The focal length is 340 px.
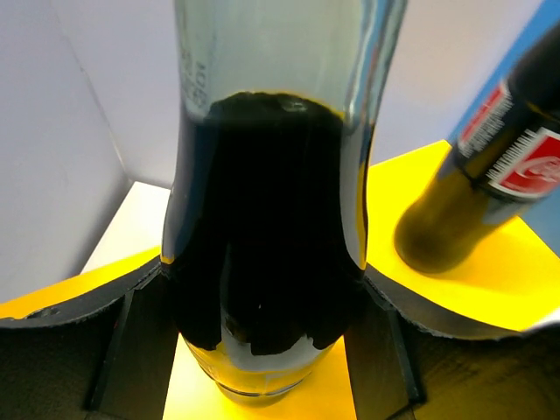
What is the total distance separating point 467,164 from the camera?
0.211 meters

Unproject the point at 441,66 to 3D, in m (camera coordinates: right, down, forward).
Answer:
(0.174, -0.155, 0.362)

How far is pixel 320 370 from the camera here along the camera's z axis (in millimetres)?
255

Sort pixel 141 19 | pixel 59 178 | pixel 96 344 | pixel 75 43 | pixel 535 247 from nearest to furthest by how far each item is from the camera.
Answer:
pixel 96 344 → pixel 535 247 → pixel 141 19 → pixel 75 43 → pixel 59 178

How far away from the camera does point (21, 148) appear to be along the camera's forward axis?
0.407m

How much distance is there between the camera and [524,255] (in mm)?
324

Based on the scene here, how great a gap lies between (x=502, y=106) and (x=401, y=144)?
280mm

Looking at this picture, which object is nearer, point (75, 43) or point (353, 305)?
point (353, 305)

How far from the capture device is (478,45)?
33.5cm

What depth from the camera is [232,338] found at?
3.83 inches

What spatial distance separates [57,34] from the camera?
42.3cm

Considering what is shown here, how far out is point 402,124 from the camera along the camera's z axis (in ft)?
1.418

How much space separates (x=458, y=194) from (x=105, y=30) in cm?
44.3

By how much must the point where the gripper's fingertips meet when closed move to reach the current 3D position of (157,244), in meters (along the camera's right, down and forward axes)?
(-0.208, 0.039, 0.452)

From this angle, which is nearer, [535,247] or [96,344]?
[96,344]

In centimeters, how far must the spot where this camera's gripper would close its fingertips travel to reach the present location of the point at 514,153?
14.6

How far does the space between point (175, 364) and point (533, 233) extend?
0.355 meters

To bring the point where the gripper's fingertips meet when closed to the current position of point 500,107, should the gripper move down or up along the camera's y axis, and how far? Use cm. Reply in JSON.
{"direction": "up", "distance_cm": 7.5}

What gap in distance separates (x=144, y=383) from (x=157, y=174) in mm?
600

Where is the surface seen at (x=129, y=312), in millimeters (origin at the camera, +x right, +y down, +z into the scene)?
(-37, 25, 84)

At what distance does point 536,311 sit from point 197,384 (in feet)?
0.952

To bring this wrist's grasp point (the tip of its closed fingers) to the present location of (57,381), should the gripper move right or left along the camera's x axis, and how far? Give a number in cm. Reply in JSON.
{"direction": "left", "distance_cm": 3.4}

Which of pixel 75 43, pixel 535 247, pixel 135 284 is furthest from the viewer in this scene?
pixel 75 43

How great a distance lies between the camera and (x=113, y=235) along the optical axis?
1.979ft

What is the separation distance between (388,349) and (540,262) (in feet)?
1.087

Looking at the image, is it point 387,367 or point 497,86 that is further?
point 497,86

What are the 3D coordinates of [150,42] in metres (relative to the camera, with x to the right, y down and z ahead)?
(-0.159, -0.211, 0.422)
